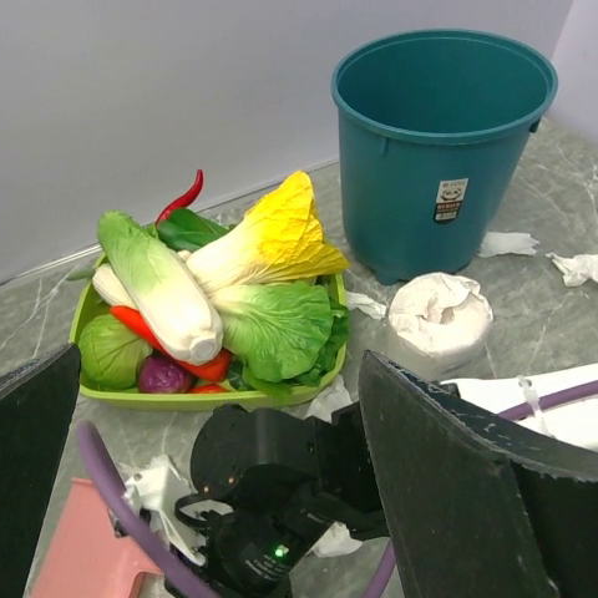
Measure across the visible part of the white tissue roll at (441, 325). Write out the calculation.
Actual size ≈ 10.6 cm
Opposite edges: (389, 307), (484, 341)
Size in the image = √((484 − 389)² + (341 − 307)²) = 101 px
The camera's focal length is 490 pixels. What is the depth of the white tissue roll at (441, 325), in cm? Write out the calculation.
Depth = focal length × actual size ÷ size in the image = 490 × 10.6 ÷ 101 = 51.4 cm
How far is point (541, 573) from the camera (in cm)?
6.3
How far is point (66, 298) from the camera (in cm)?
79.7
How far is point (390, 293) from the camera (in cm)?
71.6
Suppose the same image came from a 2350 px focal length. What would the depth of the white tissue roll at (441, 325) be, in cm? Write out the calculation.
Depth = focal length × actual size ÷ size in the image = 2350 × 10.6 ÷ 101 = 246.6 cm
